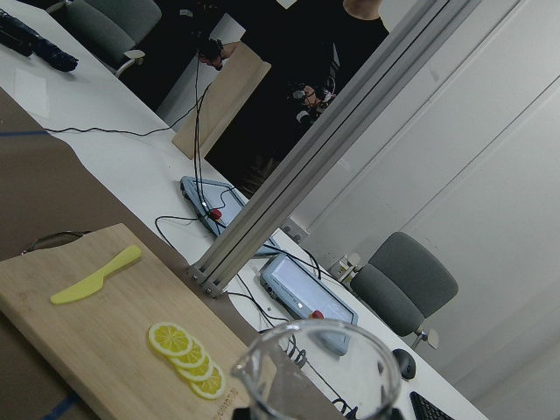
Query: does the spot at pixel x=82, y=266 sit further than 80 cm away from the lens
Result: no
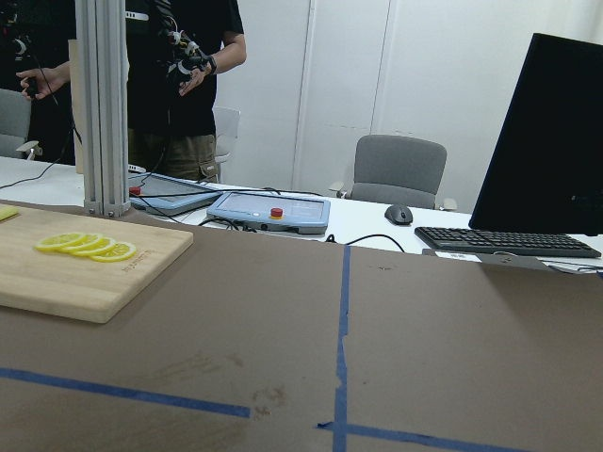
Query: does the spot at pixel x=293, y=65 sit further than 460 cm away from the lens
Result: no
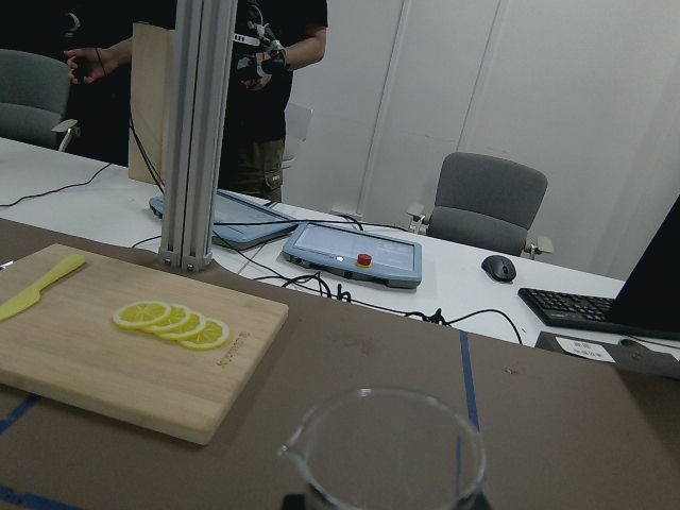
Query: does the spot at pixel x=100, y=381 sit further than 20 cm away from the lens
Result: yes
